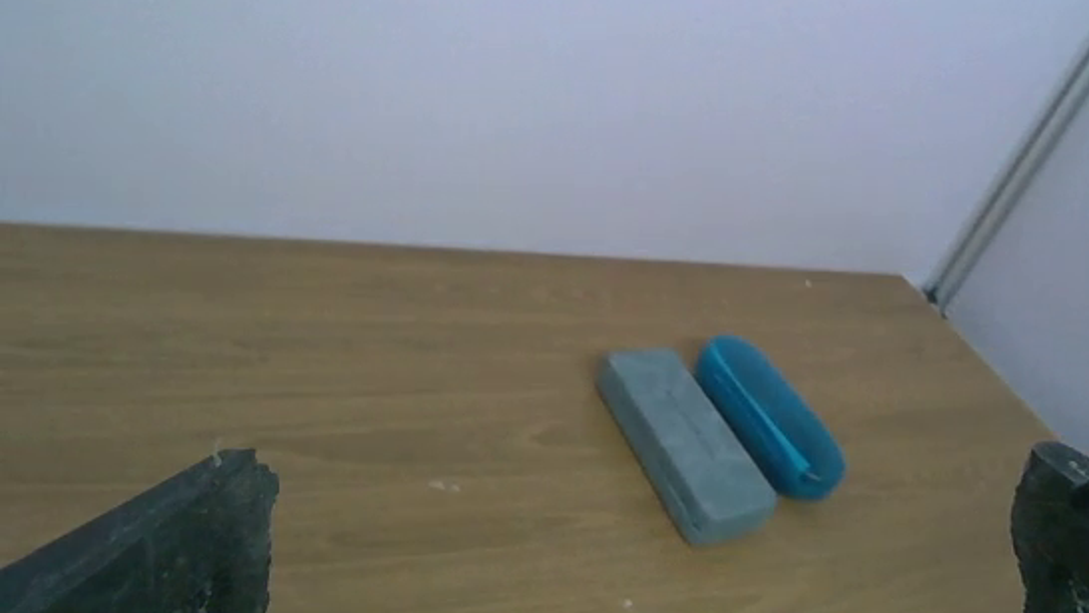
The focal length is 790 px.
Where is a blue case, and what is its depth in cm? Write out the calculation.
Location: (772, 422)
Edges: (714, 340), (826, 493)
Span in the image = sqrt((826 - 714)^2 + (493 - 340)^2) = 190 px
Physical span ≈ 15.2 cm
Distance = focal length * physical span / span in the image = 790 * 15.2 / 190 = 63.2 cm
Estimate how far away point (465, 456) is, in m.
0.530
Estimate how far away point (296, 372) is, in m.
0.539
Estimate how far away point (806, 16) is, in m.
0.704
